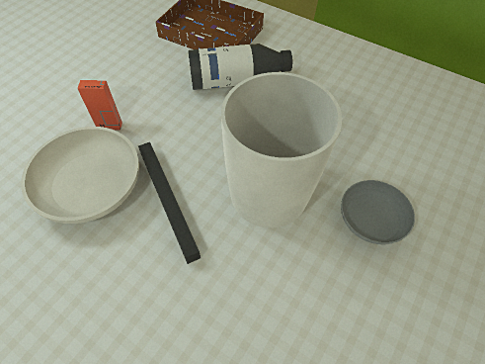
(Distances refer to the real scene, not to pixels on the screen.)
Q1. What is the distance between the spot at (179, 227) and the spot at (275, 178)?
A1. 5.3 in

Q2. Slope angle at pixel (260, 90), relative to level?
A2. 89 degrees

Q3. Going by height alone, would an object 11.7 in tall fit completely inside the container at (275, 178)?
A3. no

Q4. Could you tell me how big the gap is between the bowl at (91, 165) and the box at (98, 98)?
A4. 0.9 in

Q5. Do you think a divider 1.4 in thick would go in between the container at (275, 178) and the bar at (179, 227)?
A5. yes

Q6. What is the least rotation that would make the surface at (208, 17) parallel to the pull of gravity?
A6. 89 degrees

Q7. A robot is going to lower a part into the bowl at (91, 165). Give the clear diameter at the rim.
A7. 4.9 in

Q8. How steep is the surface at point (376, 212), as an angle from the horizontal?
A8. 0 degrees

